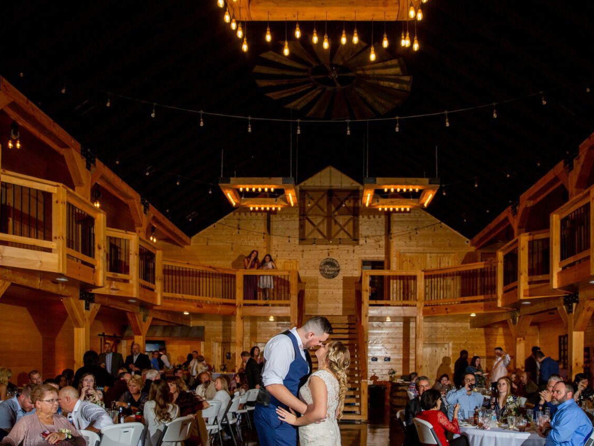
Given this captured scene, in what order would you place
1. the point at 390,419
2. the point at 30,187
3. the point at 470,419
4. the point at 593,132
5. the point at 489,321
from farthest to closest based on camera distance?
the point at 489,321, the point at 390,419, the point at 593,132, the point at 30,187, the point at 470,419

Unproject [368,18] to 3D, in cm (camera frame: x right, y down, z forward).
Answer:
(92, -264, 890)

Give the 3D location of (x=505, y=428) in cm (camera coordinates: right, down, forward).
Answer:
(221, 218, 729)

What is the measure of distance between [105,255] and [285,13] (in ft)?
17.2

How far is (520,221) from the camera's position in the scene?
16.1m

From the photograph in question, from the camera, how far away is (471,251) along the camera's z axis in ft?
68.6

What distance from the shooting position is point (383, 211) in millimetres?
21076

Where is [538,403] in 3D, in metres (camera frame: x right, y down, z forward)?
(3.12, 2.32, 8.86)

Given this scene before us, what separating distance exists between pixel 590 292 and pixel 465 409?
3716 mm

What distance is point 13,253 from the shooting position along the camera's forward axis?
29.4 feet

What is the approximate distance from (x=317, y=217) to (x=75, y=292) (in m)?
10.7

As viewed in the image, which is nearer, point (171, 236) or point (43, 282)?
point (43, 282)

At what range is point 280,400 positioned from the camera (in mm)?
4381

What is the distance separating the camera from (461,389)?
8.73m

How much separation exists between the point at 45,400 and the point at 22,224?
744 centimetres

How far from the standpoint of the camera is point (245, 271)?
57.7ft

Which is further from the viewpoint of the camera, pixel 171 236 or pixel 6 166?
pixel 171 236

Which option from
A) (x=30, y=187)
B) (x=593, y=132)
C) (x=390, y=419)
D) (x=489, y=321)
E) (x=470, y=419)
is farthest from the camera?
(x=489, y=321)

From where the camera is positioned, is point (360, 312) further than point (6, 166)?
Yes

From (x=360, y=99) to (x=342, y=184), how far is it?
28.9ft

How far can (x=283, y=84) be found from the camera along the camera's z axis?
12207 millimetres

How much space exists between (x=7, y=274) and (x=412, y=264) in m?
13.7

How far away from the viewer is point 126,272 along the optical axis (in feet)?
50.5
